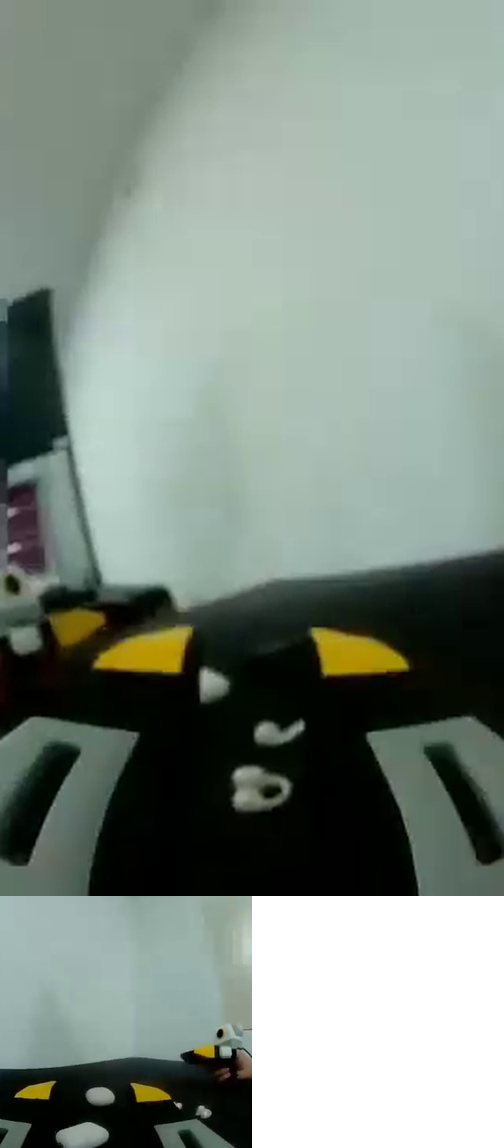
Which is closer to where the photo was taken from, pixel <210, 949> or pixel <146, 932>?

pixel <210, 949>

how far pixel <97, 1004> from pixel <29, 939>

~39.3 cm

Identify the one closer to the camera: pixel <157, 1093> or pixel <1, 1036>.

pixel <157, 1093>

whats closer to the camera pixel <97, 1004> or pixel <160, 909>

pixel <97, 1004>

